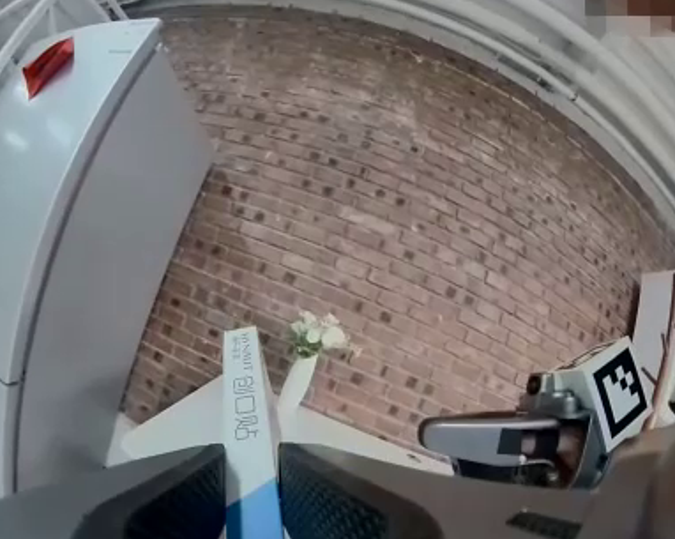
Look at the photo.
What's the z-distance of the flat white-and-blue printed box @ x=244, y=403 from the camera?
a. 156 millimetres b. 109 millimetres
b
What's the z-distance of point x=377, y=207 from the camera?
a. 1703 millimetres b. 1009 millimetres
b
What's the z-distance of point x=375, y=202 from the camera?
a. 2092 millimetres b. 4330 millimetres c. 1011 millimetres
c
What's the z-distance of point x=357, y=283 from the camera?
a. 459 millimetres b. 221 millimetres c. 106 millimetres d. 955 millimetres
d
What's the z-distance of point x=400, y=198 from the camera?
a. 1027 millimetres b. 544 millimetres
a
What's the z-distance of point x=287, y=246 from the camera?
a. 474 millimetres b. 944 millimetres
b
